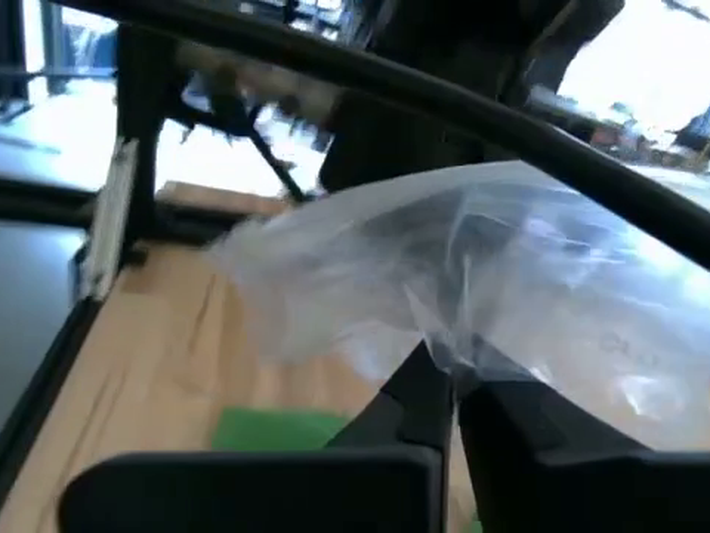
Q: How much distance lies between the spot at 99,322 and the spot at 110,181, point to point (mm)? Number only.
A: 139
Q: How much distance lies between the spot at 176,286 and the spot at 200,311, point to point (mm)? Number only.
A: 43
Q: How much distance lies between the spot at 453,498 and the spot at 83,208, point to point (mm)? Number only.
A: 460
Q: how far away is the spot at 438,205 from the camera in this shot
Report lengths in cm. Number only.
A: 11.3
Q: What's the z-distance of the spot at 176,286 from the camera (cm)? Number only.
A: 48.1
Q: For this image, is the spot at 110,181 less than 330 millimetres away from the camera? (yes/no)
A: no
